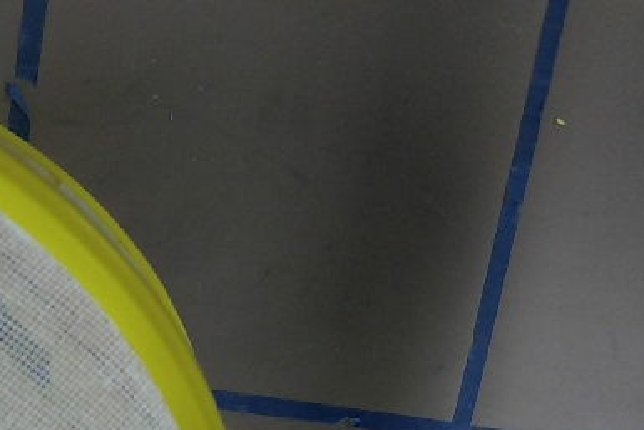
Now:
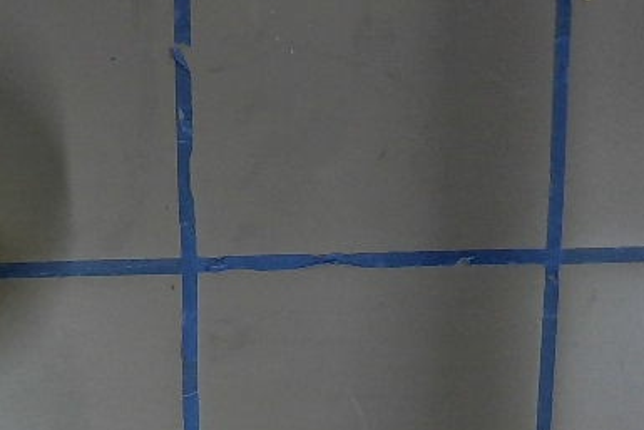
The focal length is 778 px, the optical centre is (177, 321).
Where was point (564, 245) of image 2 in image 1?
[475, 421]
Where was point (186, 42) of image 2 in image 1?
[30, 78]
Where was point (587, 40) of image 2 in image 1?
[551, 175]
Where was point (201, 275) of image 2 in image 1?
hidden
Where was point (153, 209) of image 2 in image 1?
out of view
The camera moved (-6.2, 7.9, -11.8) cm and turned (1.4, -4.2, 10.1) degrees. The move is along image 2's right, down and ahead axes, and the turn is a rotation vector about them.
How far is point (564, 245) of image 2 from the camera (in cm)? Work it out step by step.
Match in image 1: (475, 421)
Lens distortion: small
With the camera's turn undone = (475, 421) rotated by (-1.4, 4.2, -10.1) degrees = (558, 383)
Parallax in y = 383 - 245 = 138 px
Pixels from centre = 383 - 321 = 62 px
Depth = (focal length * move down - pixels from centre * move ahead) / parallax = (778 * 7.9 - 62 * (-11.8)) / 138 = (6146.2 - (-731.6)) / 138 = 6877.8 / 138 = 49.8 cm
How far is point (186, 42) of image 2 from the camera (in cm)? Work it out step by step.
Match in image 1: (30, 78)
Lens distortion: small
With the camera's turn undone = (30, 78) rotated by (-1.4, 4.2, -10.1) degrees = (51, 126)
Parallax in x = 51 - 186 = -135 px
Pixels from centre = 51 - 177 = -126 px
Depth = (focal length * move right - pixels from centre * move ahead) / parallax = (778 * (-6.2) - (-126) * (-11.8)) / (-135) = (-4823.6 - 1486.8) / (-135) = -6310.4 / (-135) = 46.7 cm
